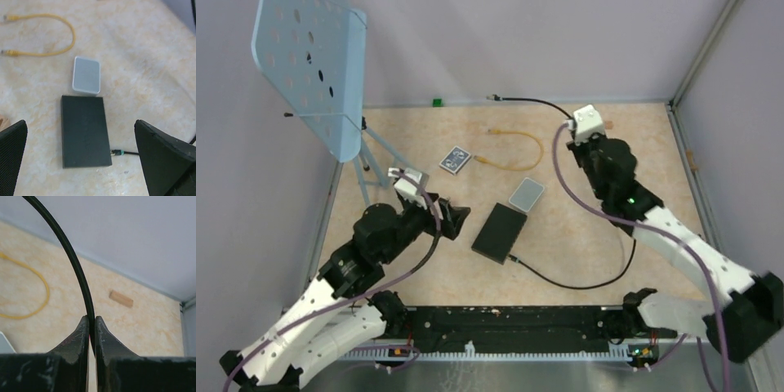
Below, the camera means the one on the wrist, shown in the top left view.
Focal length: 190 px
**How broad is the black box @ column 84, row 130 in centimetres? Reply in plain English.**
I'd say 9.9cm.

**How far is it from the teal-banded connector @ column 115, row 152 over to the black box @ column 84, row 130 in centimetres? Reply in plain English.**
It comes to 8.3cm.

**length the black box @ column 84, row 130 please
I need it in centimetres. Reply in plain English.**
About 15.4cm, I think.

